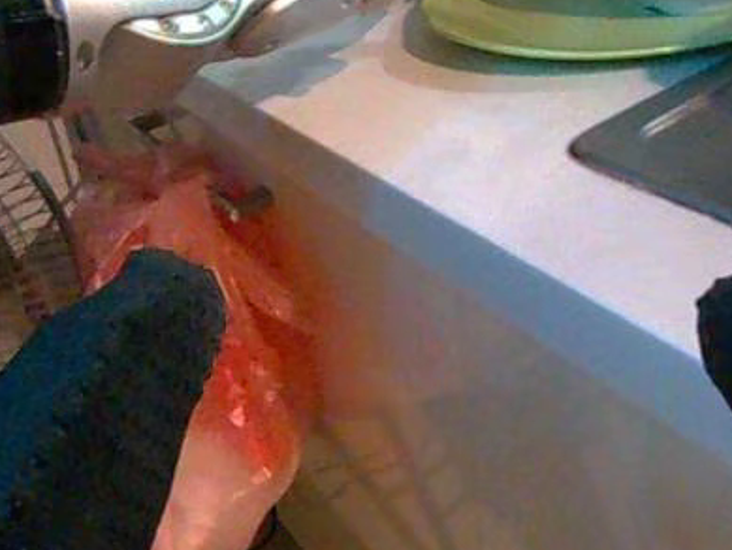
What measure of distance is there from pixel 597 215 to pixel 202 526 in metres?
0.324

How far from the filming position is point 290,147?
39.1 cm

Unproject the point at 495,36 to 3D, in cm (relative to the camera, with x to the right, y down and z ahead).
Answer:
(7.3, -13.5, 41.7)

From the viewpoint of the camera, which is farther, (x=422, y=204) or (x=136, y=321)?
(x=422, y=204)

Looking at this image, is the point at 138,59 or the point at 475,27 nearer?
the point at 138,59

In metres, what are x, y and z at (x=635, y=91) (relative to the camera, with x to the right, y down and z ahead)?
(0.128, -0.087, 0.348)

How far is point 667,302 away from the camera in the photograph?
0.234 metres

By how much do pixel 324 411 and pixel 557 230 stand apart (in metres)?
0.364

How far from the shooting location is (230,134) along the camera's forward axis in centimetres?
45.8

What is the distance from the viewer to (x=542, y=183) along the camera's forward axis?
0.300 meters

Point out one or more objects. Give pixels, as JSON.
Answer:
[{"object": "red plastic bag", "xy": [217, 398]}]

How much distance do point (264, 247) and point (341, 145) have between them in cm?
15.3

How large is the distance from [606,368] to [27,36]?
199 mm

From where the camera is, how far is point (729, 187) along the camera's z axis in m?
0.272

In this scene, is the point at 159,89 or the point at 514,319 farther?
the point at 514,319

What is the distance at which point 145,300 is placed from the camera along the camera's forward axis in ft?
0.283

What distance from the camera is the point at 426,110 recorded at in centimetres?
37.0

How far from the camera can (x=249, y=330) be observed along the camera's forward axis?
1.569 feet
